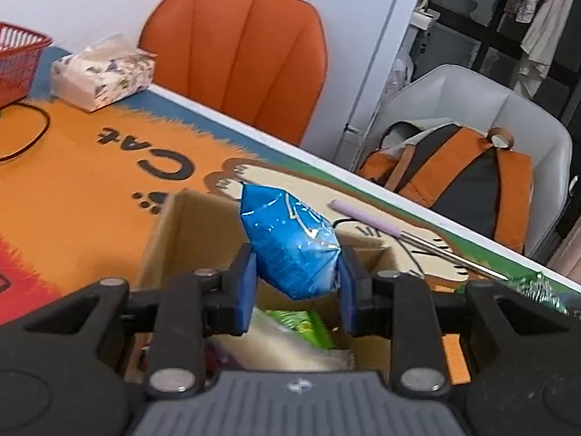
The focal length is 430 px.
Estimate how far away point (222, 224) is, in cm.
27.7
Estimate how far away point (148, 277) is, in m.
0.207
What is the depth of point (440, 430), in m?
0.048
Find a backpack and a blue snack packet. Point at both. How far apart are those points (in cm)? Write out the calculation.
Backpack: at (453, 170), depth ≈ 80.9 cm
Blue snack packet: at (294, 243), depth ≈ 13.9 cm
Offset in the image plane ≈ 30.6 cm
Depth offset = 80.9 − 13.9 = 67.0 cm
Total distance = √(offset in the image plane² + depth offset²) = √(30.6² + 67.0²) = 73.7 cm
